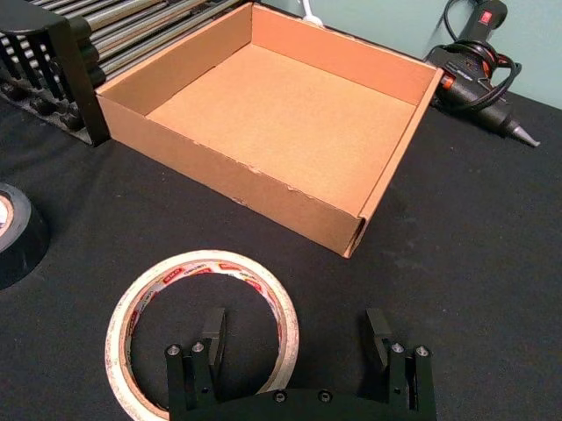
Input: Is the surface at (470, 159) nearer to the point the photo was taken from than the white printed tape roll at (206, 261)?
Output: No
Input: Judging from the image, how far is the surface at (24, 167) from the white printed tape roll at (206, 261)? In inches, please.
Output: 6.0 in
Input: Does the surface at (444, 98) lie farther from the camera than the surface at (93, 184)?
Output: Yes
Input: From where this photo was taken, how far away is the surface at (427, 367)? In inches, please.
Output: 5.9 in
Input: Quick one: depth of the surface at (486, 296)? In inches, please.
Output: 8.1 in
